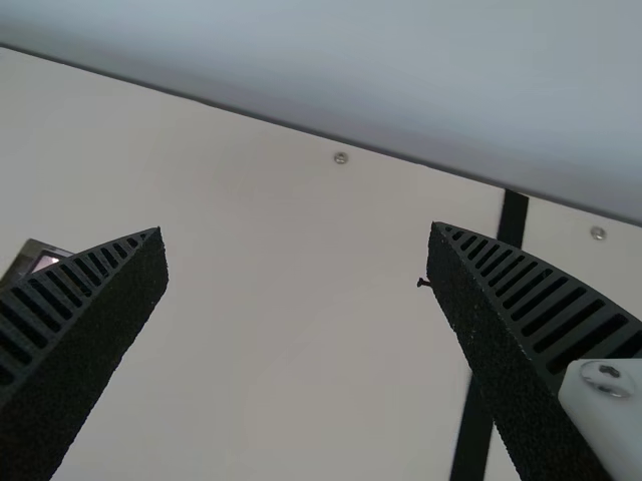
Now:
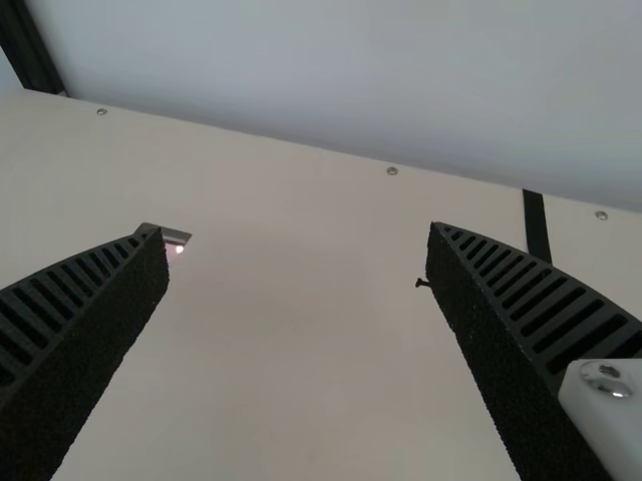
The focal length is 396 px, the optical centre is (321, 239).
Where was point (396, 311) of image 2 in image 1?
[306, 375]
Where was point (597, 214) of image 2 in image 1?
[593, 232]
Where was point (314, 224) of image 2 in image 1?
[228, 245]
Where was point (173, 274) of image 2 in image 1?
hidden
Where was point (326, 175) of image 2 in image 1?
[255, 165]
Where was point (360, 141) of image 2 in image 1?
[308, 105]
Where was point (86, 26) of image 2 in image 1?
out of view
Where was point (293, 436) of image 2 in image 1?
out of view
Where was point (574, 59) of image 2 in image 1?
[601, 25]
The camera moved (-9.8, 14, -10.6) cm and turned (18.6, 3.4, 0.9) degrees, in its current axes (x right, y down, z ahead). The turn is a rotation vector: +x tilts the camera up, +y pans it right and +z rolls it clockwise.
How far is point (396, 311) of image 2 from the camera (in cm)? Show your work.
In image 1: (306, 375)
Lens distortion: small
With the camera's turn undone = (306, 375) rotated by (-18.6, -3.4, -0.9) degrees = (281, 545)
Parallax in y = 545 - 311 = 234 px
Pixels from centre = 545 - 239 = 306 px
Depth = (focal length * move down - pixels from centre * move ahead) / parallax = (396 * 14 - 306 * (-10.6)) / 234 = (5544 - (-3243.6)) / 234 = 8787.6 / 234 = 37.6 cm
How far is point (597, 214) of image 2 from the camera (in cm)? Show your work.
In image 1: (593, 232)
Lens distortion: small
With the camera's turn undone = (593, 232) rotated by (-18.6, -3.4, -0.9) degrees = (572, 358)
Parallax in y = 358 - 214 = 144 px
Pixels from centre = 358 - 239 = 119 px
Depth = (focal length * move down - pixels from centre * move ahead) / parallax = (396 * 14 - 119 * (-10.6)) / 144 = (5544 - (-1261.4)) / 144 = 6805.4 / 144 = 47.3 cm
